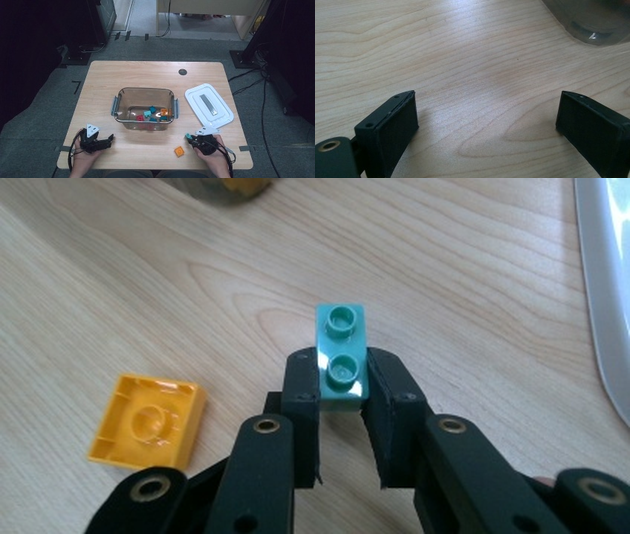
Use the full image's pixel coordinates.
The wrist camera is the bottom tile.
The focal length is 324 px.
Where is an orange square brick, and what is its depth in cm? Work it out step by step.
Position in the image: (148, 422)
Edge pixels: (105, 414), (197, 433)
Size in pixels = √((197 − 105)² + (433 − 414)²) = 94 px
True size ≈ 3.3 cm
Depth = focal length × true size / size in pixels = 324 × 3.3 / 94 = 11.4 cm
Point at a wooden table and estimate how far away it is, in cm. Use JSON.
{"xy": [459, 289], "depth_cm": 13.5}
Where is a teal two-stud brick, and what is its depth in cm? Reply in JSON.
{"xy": [340, 356], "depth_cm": 8.9}
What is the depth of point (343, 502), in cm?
10.8
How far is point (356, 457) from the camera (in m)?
0.113
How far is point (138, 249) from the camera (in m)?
0.161
